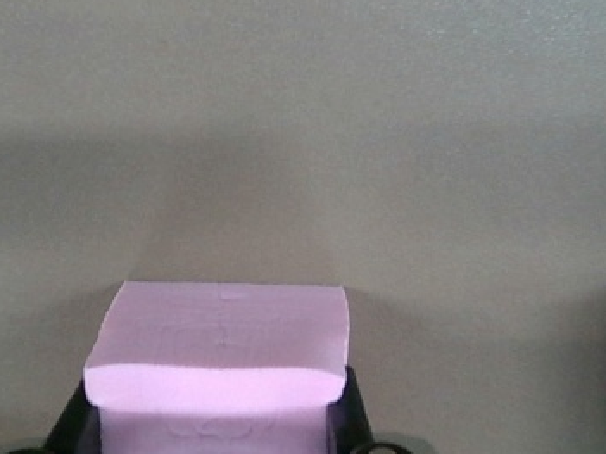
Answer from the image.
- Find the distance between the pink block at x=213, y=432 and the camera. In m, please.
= 0.141
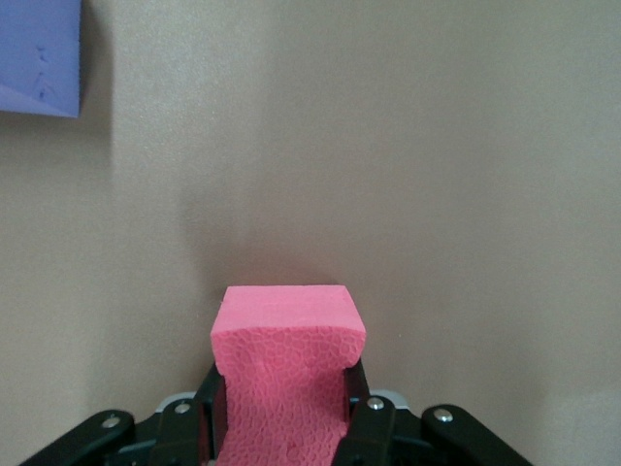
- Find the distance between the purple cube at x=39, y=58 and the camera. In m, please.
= 0.132
